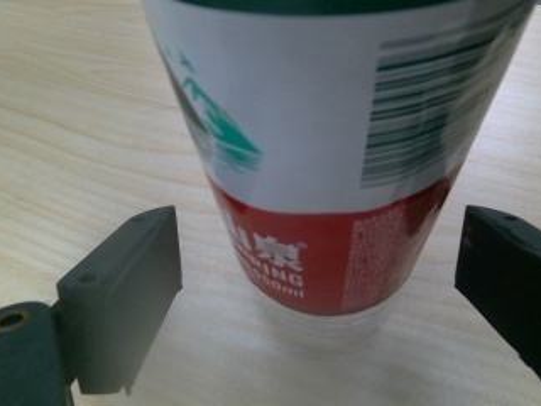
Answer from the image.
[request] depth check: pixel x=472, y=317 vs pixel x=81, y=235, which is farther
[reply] pixel x=81, y=235
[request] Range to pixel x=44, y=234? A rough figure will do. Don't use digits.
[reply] eighteen centimetres
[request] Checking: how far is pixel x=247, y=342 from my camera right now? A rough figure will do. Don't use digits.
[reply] fourteen centimetres
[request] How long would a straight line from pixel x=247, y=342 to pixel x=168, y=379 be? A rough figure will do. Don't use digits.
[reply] three centimetres
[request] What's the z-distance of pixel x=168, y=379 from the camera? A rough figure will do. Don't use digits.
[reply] fourteen centimetres
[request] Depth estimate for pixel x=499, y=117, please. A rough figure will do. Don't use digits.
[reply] twenty-one centimetres
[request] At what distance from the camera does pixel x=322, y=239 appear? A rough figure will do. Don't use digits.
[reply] eight centimetres
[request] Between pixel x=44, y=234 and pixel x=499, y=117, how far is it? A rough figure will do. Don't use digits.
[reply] twenty-five centimetres
